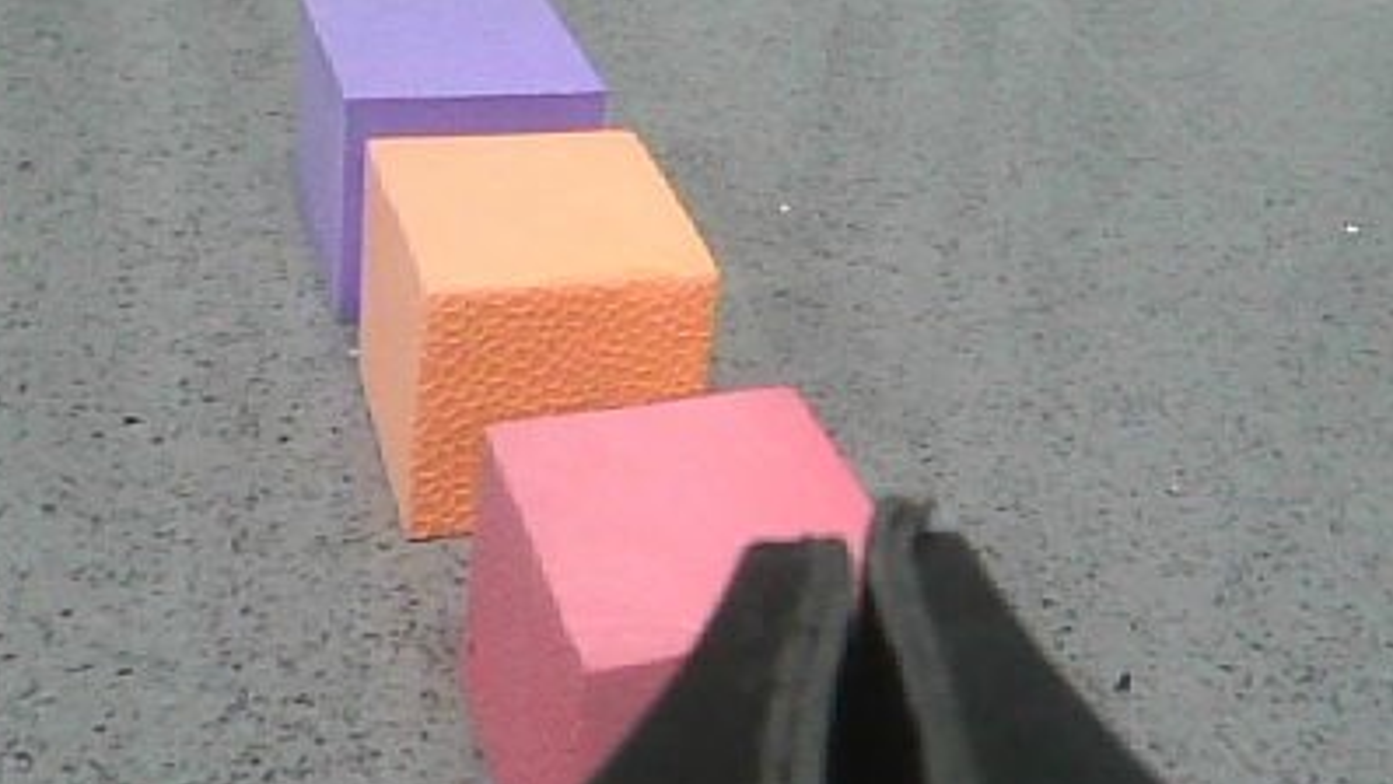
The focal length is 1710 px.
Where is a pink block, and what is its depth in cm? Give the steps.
Location: (617, 519)
Edge pixels: (467, 669), (793, 393)
Apparent size = √((793 - 467)² + (669 - 393)²) = 427 px
True size ≈ 7.5 cm
Distance = focal length · true size / apparent size = 1710 · 7.5 / 427 = 30.0 cm
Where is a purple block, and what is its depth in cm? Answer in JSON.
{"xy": [400, 64], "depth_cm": 40.0}
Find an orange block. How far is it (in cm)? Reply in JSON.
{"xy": [540, 274], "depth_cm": 33.1}
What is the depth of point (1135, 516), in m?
0.396
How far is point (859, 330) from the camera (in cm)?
44.4
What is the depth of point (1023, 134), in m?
0.564
